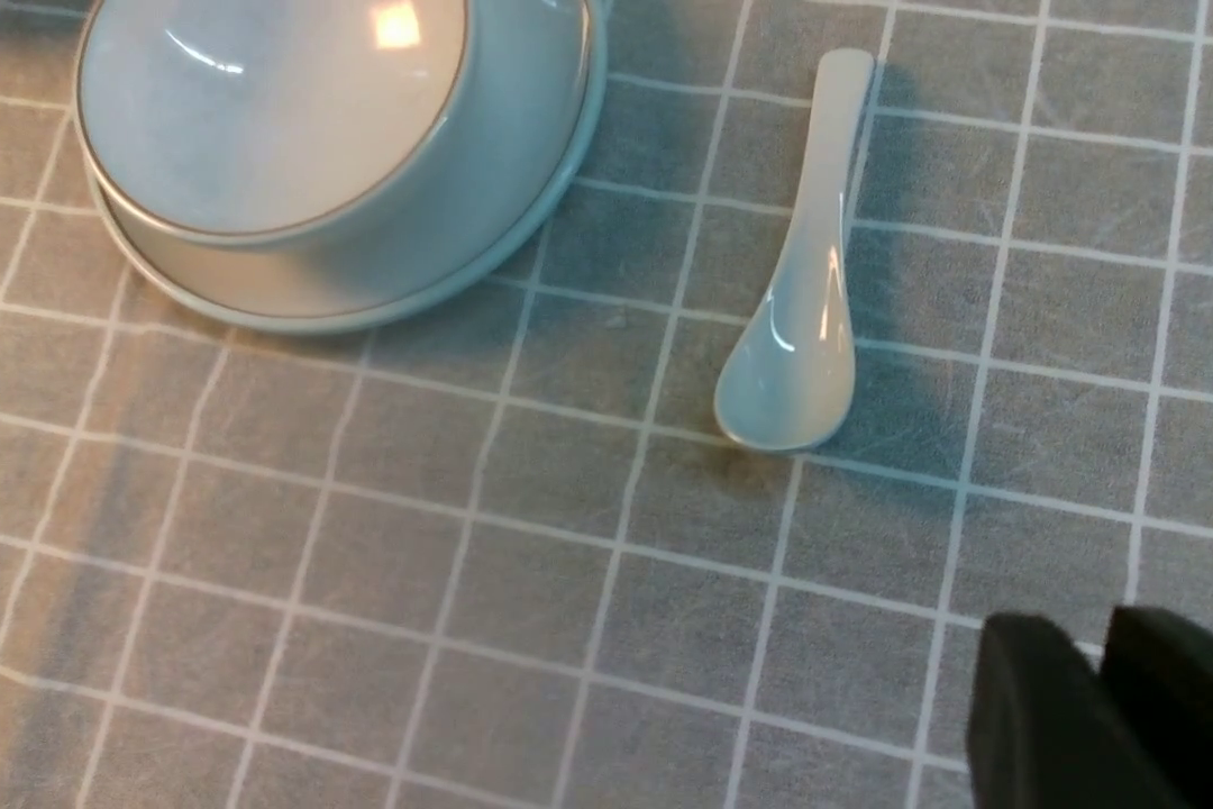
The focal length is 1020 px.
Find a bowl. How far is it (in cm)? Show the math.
Pixel: (337, 142)
Endpoints: (88, 166), (578, 166)
Apparent size = 578 - 88 = 490 px
Actual size ≈ 14.8 cm
Depth = focal length · actual size / apparent size = 1020 · 14.8 / 490 = 30.8 cm
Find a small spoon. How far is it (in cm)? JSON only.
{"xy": [786, 380], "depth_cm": 29.9}
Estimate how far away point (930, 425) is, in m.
0.309
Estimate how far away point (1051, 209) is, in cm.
32.1
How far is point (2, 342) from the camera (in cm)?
35.6
